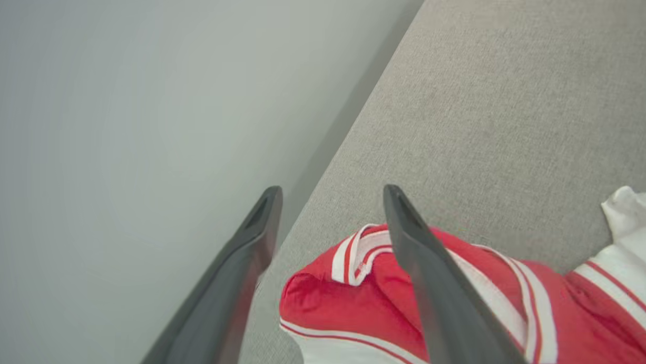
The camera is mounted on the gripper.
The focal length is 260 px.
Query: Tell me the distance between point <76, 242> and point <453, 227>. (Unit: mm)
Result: I get 422 mm.
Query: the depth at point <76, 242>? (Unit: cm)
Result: Approximately 29.9 cm.
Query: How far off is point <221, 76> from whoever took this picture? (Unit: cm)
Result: Estimated at 35.6 cm.
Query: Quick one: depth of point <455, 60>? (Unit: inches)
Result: It's about 11.9 in away.
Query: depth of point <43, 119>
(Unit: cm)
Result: 23.5 cm or so.
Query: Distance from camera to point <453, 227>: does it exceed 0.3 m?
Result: no
